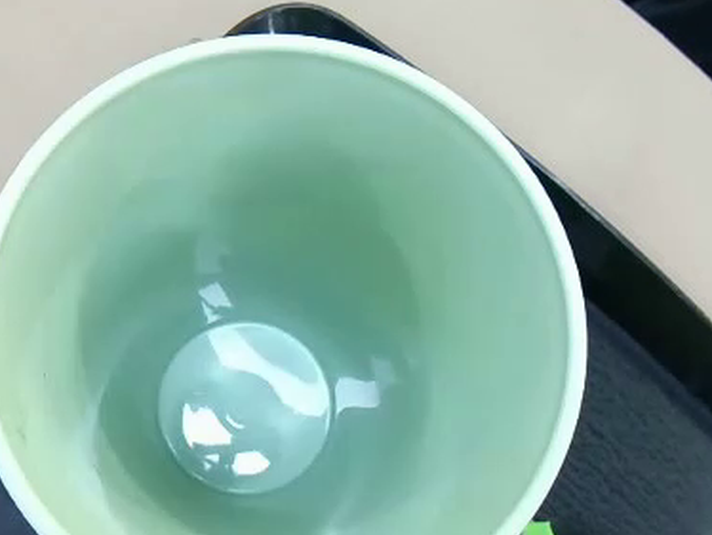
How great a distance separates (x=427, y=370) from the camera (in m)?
0.136

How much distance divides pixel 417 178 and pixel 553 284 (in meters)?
0.029

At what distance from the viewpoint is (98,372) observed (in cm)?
13.2

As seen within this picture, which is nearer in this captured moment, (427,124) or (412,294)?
(427,124)

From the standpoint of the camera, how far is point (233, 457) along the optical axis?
0.614ft

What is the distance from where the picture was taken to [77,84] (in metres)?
0.265

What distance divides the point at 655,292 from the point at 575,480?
0.083 m

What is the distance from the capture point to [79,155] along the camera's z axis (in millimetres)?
97

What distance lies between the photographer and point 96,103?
93 millimetres

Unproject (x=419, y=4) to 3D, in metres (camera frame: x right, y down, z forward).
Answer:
(0.031, -0.123, 0.308)

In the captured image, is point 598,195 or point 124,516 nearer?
point 124,516

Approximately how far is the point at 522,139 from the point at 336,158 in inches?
7.94

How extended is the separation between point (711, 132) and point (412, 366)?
26.9 cm

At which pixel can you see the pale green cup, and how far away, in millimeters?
[271,337], 193 millimeters

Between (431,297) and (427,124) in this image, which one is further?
(431,297)

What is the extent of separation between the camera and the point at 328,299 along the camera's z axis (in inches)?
6.44

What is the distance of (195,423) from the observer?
0.613 ft

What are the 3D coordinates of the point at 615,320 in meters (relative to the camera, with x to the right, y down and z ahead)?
(0.112, 0.021, 0.283)
